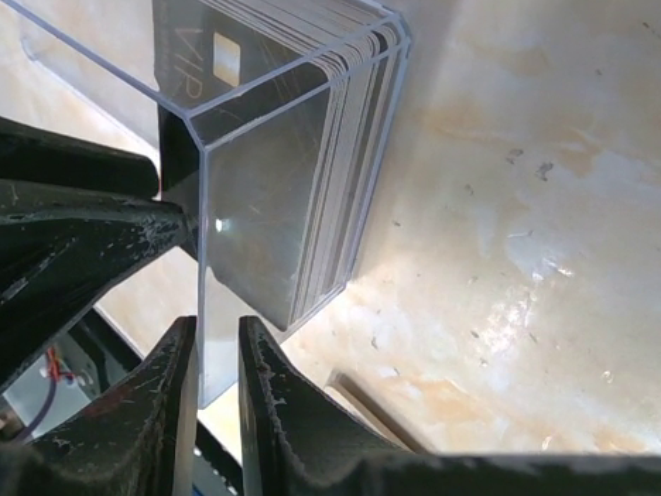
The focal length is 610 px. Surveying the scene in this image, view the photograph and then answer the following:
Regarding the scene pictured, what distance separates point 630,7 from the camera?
0.109 meters

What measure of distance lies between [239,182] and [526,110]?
0.059 meters

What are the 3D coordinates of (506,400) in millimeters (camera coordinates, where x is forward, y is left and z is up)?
(175, -47, -41)

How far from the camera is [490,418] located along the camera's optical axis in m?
0.184

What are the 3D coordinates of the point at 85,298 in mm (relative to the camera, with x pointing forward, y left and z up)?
(155, 65, -14)

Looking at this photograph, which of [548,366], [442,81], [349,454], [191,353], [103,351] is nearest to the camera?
[349,454]

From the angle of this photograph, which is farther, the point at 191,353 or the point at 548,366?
the point at 548,366

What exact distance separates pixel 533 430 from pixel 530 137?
3.33 inches

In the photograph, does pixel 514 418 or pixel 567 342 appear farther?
pixel 514 418

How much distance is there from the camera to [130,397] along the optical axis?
0.089m

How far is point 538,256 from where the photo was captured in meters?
0.145

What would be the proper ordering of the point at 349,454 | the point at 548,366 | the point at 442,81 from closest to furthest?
1. the point at 349,454
2. the point at 442,81
3. the point at 548,366

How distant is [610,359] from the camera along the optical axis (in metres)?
0.147

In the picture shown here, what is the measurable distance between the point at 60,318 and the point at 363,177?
0.087 m

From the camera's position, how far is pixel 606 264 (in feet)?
0.444

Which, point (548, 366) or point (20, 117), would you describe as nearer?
point (548, 366)

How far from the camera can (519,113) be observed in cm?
13.1

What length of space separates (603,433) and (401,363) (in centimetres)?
5.9

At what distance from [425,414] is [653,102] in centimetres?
12.2

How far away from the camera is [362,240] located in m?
0.182

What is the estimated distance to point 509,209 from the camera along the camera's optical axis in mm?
144

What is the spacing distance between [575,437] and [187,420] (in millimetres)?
108

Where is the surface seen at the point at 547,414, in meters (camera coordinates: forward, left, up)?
(0.168, -0.055, -0.043)
